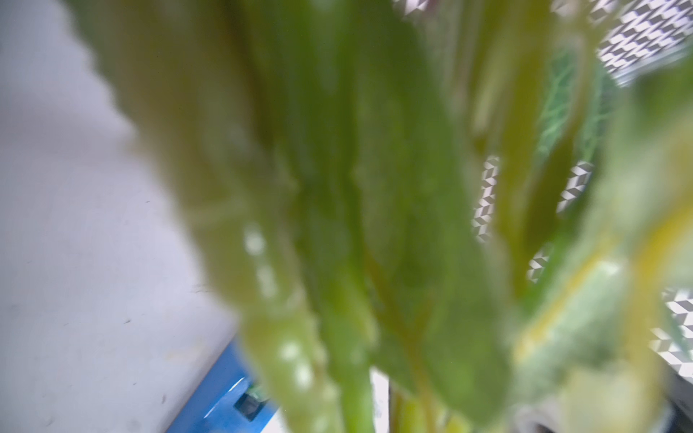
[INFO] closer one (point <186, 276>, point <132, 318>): Point <132, 318>.
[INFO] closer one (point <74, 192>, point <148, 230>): Point <74, 192>.
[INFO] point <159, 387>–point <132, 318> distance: 53 millimeters.
